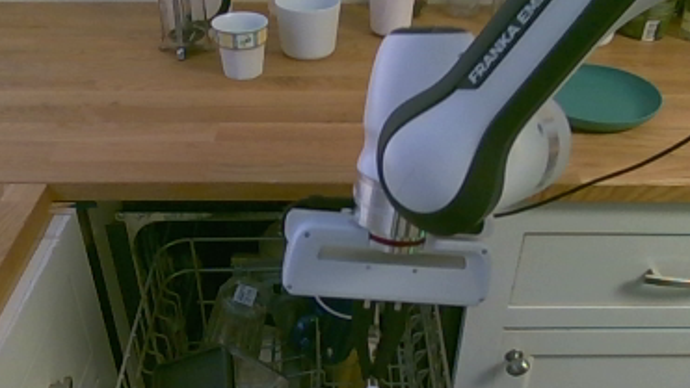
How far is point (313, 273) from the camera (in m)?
0.69
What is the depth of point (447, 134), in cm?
49.9
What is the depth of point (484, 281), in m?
0.70
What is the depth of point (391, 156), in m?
0.53
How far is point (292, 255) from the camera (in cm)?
68.7
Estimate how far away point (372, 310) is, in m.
0.72
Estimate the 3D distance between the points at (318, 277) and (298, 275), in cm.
1.9
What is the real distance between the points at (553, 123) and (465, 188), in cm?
12.9
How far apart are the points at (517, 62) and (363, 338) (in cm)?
34.7
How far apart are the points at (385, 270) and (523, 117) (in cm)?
25.2
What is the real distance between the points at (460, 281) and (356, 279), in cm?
10.0
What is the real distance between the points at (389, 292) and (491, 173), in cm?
23.4
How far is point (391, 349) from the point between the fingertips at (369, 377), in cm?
4.7
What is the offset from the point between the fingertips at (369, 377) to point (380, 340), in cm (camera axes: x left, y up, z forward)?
-0.9, 4.2, -2.6
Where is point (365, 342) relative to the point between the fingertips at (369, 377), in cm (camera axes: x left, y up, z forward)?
0.6, 4.0, -3.2
